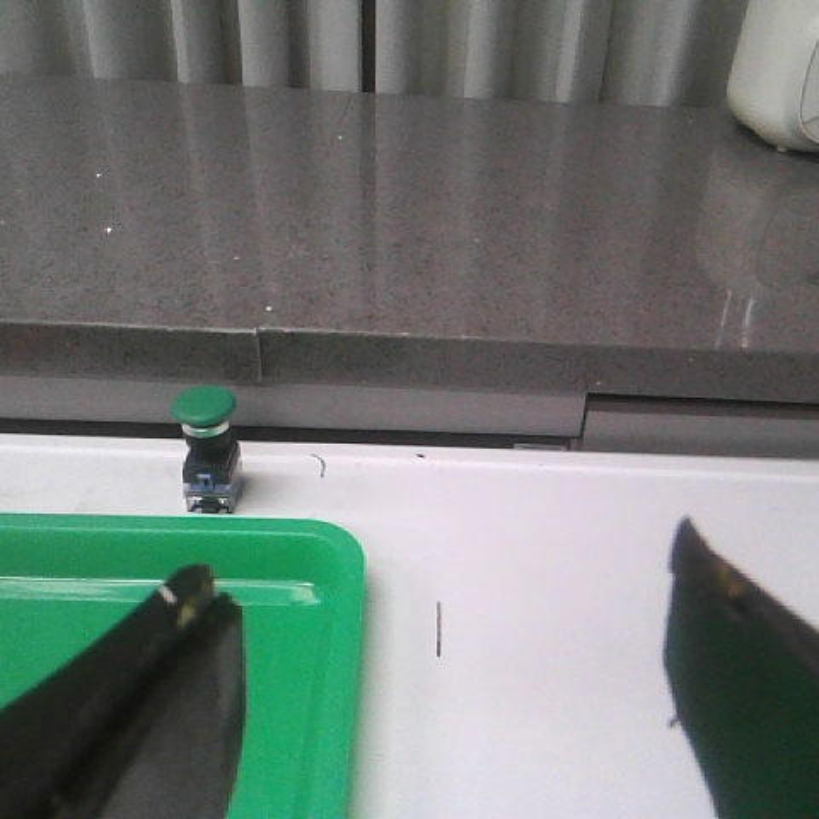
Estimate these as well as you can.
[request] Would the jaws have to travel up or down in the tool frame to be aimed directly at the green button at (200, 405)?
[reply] down
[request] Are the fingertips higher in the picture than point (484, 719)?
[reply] yes
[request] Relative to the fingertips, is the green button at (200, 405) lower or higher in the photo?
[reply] higher
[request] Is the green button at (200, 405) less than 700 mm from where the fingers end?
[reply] yes
